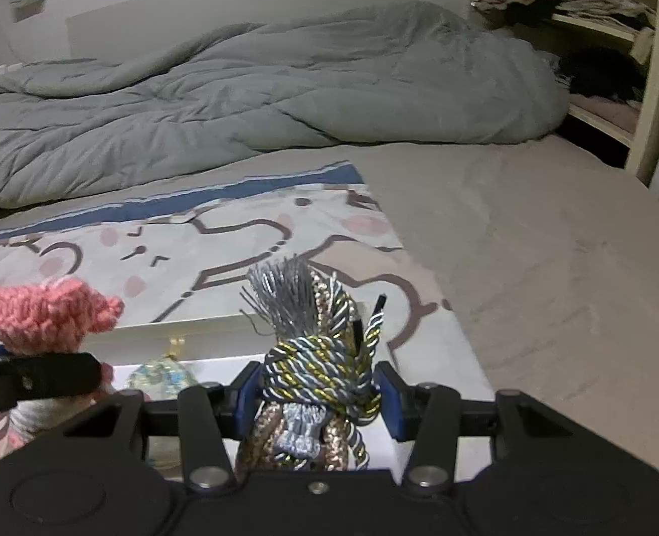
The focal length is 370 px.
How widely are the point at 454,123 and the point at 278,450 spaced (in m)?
0.82

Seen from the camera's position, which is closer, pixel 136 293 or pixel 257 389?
pixel 257 389

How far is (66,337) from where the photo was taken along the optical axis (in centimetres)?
12.0

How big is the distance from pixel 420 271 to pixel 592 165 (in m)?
0.67

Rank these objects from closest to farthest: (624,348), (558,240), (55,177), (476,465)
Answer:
1. (476,465)
2. (624,348)
3. (558,240)
4. (55,177)

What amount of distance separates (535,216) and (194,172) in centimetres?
63.1

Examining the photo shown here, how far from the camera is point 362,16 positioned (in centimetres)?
88.1

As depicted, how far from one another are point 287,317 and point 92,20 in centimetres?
130.5

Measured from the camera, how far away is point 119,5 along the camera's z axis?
2.685 ft

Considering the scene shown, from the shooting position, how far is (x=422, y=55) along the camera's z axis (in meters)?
0.86

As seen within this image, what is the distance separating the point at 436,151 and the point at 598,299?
46.9 centimetres

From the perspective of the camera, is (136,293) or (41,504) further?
(136,293)

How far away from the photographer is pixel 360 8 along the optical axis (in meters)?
0.88

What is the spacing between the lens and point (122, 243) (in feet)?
1.56

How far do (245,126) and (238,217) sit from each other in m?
0.28

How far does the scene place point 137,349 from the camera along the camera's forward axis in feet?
1.01

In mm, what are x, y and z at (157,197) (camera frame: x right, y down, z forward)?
(-302, -125, 601)

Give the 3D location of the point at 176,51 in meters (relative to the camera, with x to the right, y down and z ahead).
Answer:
(-0.422, -0.607, 0.852)

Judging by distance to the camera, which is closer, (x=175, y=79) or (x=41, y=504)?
(x=41, y=504)

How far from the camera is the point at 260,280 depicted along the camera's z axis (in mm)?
129

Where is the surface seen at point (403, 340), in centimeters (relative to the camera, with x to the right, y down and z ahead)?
(6.7, 6.6, 33.0)

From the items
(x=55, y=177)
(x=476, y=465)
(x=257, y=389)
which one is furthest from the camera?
(x=55, y=177)

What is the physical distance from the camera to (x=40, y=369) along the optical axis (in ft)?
0.33
